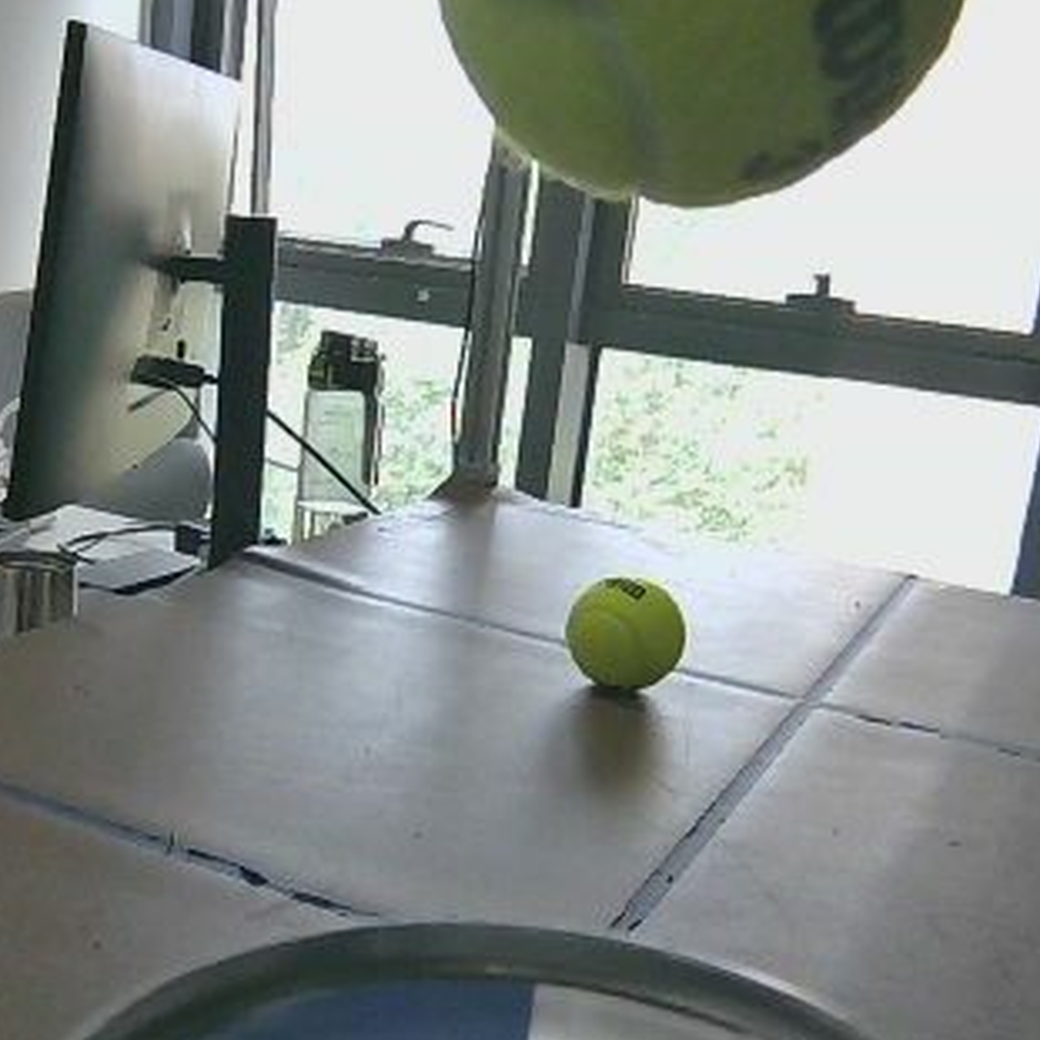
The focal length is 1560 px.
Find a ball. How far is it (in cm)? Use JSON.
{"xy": [623, 623], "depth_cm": 86.9}
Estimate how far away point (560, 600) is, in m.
1.079
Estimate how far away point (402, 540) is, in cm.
121.0
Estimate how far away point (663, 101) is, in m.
0.183
